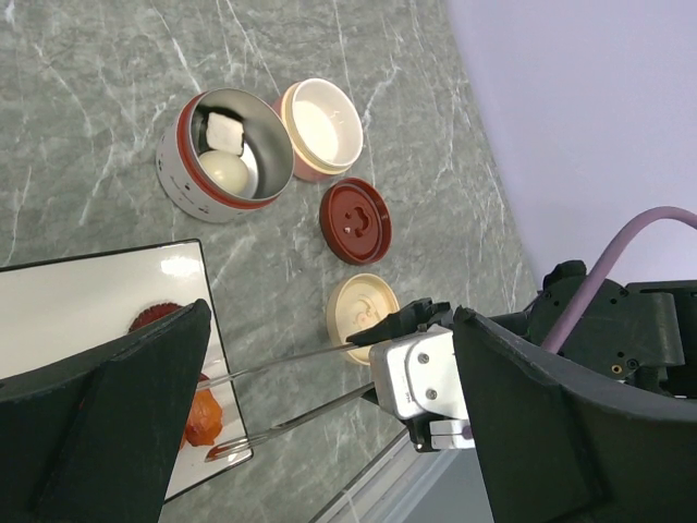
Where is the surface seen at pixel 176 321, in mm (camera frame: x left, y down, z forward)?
(49, 17, 123)

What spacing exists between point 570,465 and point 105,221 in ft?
1.312

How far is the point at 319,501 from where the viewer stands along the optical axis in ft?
1.548

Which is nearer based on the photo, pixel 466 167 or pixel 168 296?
pixel 168 296

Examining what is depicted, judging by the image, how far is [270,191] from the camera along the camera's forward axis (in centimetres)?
44.3

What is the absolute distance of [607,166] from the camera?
81.8 centimetres

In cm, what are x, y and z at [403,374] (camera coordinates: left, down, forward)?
(-3.1, 6.0, 23.3)

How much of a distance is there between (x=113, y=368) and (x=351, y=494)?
48.5cm

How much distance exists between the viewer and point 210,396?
385mm

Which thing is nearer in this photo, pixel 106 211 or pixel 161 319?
pixel 161 319

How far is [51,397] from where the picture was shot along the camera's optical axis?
0.072 meters

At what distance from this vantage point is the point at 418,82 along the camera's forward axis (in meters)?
0.757

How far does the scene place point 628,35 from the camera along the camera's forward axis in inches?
28.95

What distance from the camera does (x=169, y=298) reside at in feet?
1.257

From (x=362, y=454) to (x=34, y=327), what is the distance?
37.7 cm

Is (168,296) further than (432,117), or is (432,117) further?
(432,117)

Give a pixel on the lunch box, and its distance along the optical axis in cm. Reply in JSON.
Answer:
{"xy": [174, 153], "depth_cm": 36.8}

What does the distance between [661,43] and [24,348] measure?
0.967 meters
